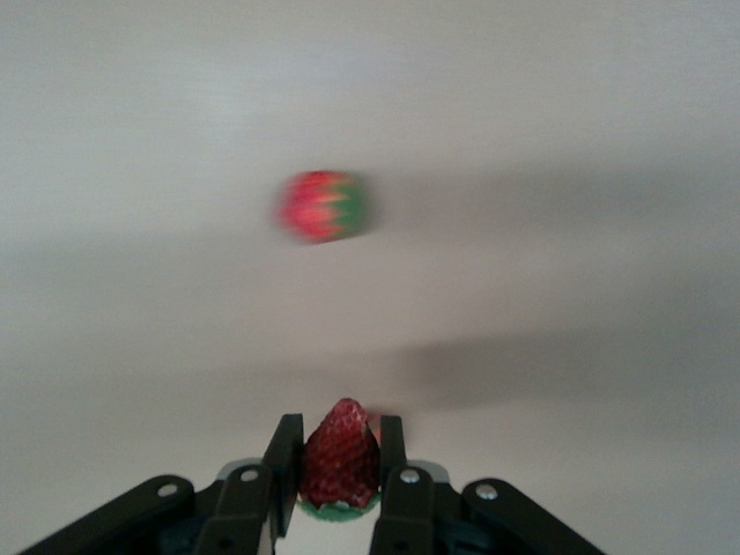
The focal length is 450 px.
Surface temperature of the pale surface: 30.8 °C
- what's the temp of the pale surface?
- The pale surface is at 30.8 °C.
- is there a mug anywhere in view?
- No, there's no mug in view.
- Which has more distance from the camera: the point at (708, 392) or the red strawberry at (340, 456)?
- the point at (708, 392)
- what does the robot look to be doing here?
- It looks like it's picking up strawberries from a pale surface.
- Could you work out the distance between the red strawberry at (340, 456) and the point at (708, 392) in centimeters?
- 19.1 centimeters
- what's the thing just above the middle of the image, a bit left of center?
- It's a blurry red strawberry with a green top.
